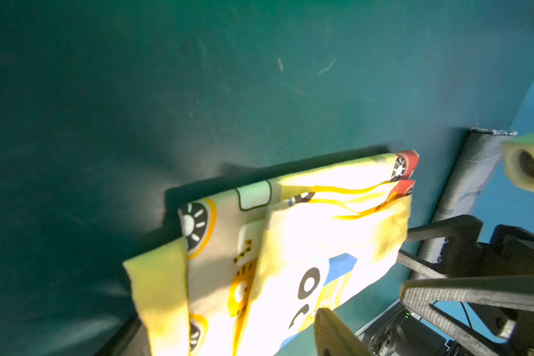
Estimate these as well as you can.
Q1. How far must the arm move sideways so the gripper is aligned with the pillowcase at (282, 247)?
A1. 2.2 cm to the right

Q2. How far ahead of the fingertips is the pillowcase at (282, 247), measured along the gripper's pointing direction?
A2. about 1.9 cm

